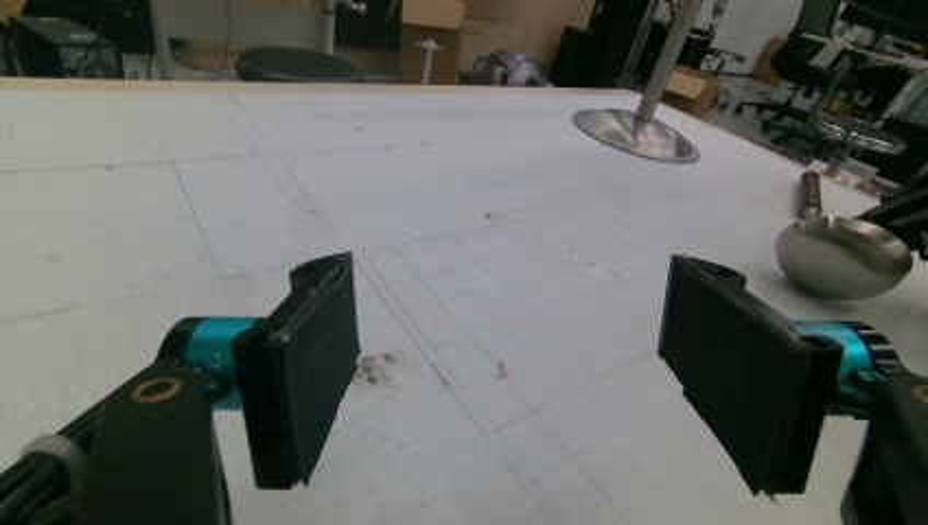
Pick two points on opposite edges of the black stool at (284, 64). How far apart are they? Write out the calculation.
Physical size ~ 29.2 cm
Opposite edges: (237, 64), (351, 64)
Apparent size = 351 - 237 = 114 px
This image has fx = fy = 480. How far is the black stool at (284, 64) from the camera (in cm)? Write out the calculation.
Distance = focal length * physical size / apparent size = 480 * 29.2 / 114 = 122.9 cm
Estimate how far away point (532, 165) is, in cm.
41.4
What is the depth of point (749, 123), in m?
3.450
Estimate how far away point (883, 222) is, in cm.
31.1
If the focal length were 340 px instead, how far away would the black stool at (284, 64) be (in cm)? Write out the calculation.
Distance = focal length * physical size / apparent size = 340 * 29.2 / 114 = 87.1 cm
